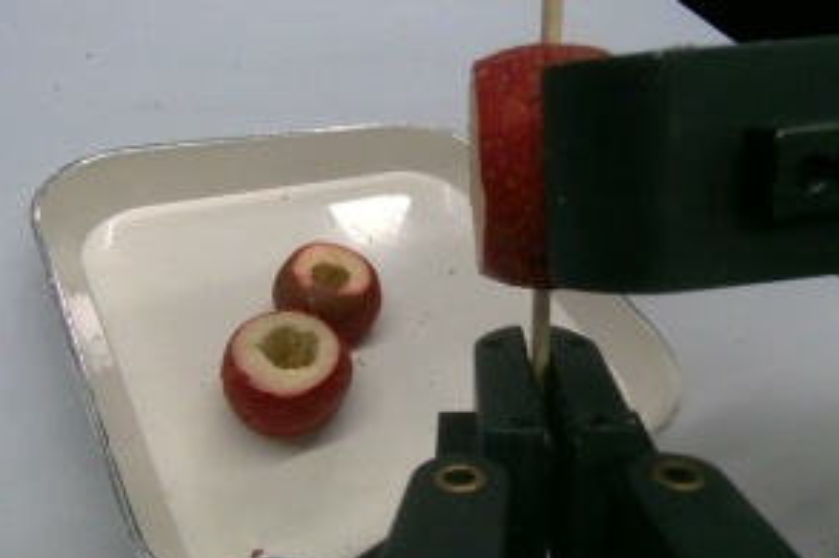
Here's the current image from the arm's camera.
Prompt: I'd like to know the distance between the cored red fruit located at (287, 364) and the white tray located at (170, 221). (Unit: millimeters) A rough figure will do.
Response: 79

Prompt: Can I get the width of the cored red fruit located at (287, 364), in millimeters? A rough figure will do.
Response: 30

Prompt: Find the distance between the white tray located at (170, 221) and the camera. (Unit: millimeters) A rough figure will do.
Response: 195

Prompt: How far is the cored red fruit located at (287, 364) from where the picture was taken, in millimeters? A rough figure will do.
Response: 151

